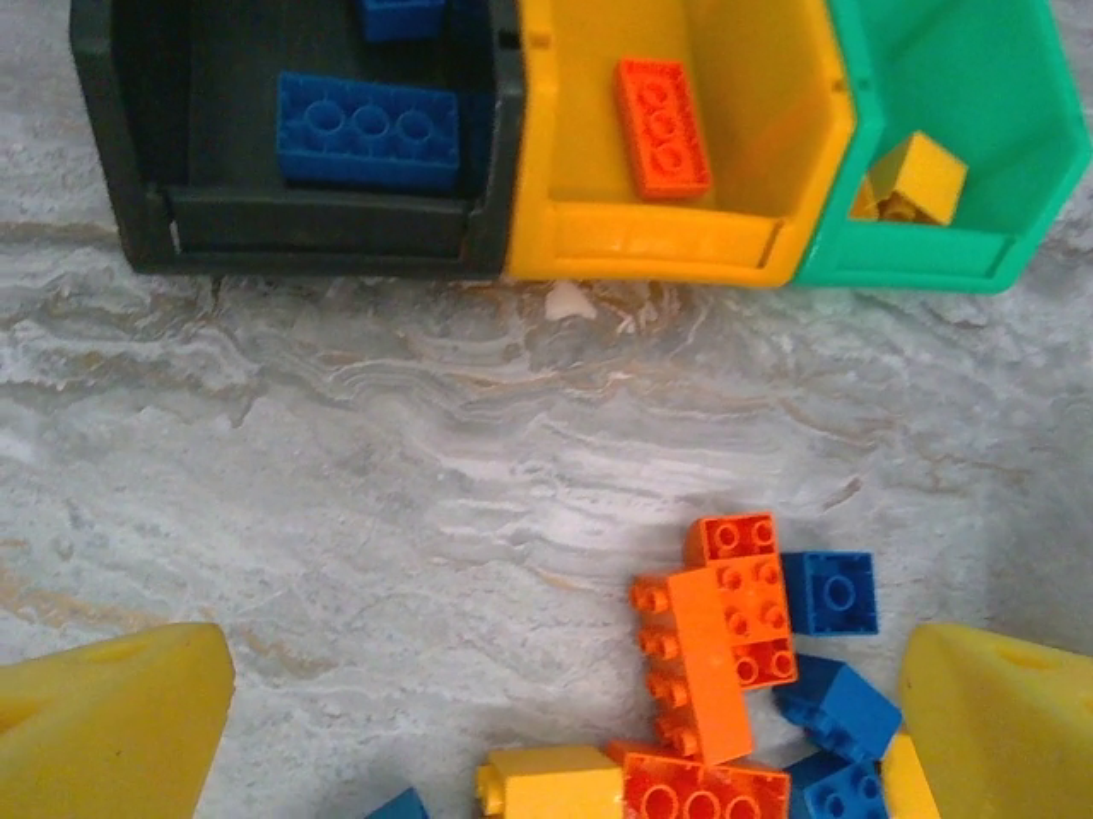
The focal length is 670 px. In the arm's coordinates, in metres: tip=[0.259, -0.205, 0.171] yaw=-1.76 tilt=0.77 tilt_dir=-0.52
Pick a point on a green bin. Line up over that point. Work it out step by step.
Green bin: pixel (905, 256)
Where the gripper would land: (432, 624)
Error right in the image ≈ 0.189 m
Error up in the image ≈ 0.151 m
Image right, in the arm's axes = (cos(yaw), sin(yaw)) = (cos(-1.76), sin(-1.76)) = (-0.188, -0.982)
Image up, in the arm's axes = (-sin(yaw), cos(yaw)) = (0.982, -0.188)
Move = error right × image right + error up × image up = 0.189 × (-0.188, -0.982) + 0.151 × (0.982, -0.188) = (0.113, -0.214) m
Goal = tip + move = (0.259, -0.205) + (0.113, -0.214) = (0.372, -0.419) m
Length of the move = √(0.113² + (-0.214)²) = 0.242 m
Lined up before moving (within 0.02 m)? 0.242 ≥ 0.02, so no
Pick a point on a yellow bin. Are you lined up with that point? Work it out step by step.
Yellow bin: pixel (666, 239)
Where the gripper would land: (432, 624)
Error right in the image ≈ 0.074 m
Error up in the image ≈ 0.138 m
Image right, in the arm's axes = (cos(yaw), sin(yaw)) = (cos(-1.76), sin(-1.76)) = (-0.188, -0.982)
Image up, in the arm's axes = (-sin(yaw), cos(yaw)) = (0.982, -0.188)
Move = error right × image right + error up × image up = 0.074 × (-0.188, -0.982) + 0.138 × (0.982, -0.188) = (0.122, -0.099) m
Goal = tip + move = (0.259, -0.205) + (0.122, -0.099) = (0.381, -0.304) m
Length of the move = √(0.122² + (-0.099)²) = 0.157 m
Lined up (within 0.02 m)? 0.157 ≥ 0.02, so no
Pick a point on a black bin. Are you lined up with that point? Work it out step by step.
Black bin: pixel (309, 224)
Where the gripper would land: (432, 624)
Error right in the image ≈ -0.051 m
Error up in the image ≈ 0.125 m
Image right, in the arm's axes = (cos(yaw), sin(yaw)) = (cos(-1.76), sin(-1.76)) = (-0.188, -0.982)
Image up, in the arm's axes = (-sin(yaw), cos(yaw)) = (0.982, -0.188)
Move = error right × image right + error up × image up = -0.051 × (-0.188, -0.982) + 0.125 × (0.982, -0.188) = (0.132, 0.027) m
Goal = tip + move = (0.259, -0.205) + (0.132, 0.027) = (0.391, -0.178) m
Length of the move = √(0.132² + 0.027²) = 0.135 m
Lined up (within 0.02 m)? 0.135 ≥ 0.02, so no
